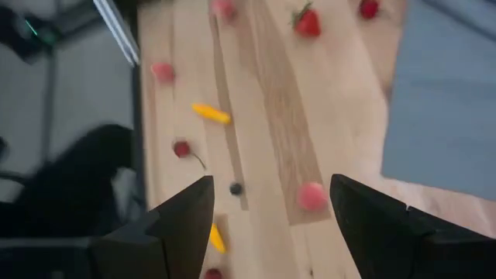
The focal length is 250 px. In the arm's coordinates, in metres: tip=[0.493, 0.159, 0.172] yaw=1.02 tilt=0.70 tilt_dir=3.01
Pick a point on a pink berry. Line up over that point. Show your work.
Pink berry: at (311, 196)
Where the gripper would land: (309, 199)
Offset right in the image ≈ 0.003 m
Offset up in the image ≈ 0.003 m
Image right, in the arm's axes = (cos(yaw), sin(yaw)) = (cos(1.02), sin(1.02)) = (0.523, 0.852)
Image up, in the arm's axes = (-sin(yaw), cos(yaw)) = (-0.852, 0.523)
Move = offset right × image right + offset up × image up = 0.003 × (0.523, 0.852) + 0.003 × (-0.852, 0.523) = (-0.001, 0.004) m
Target = tip + move = (0.493, 0.159) + (-0.001, 0.004) = (0.492, 0.163) m
Distance to move = √((-0.001)² + 0.004²) = 0.004 m
Already lined up (within 0.02 m)? 0.004 < 0.02, so yes
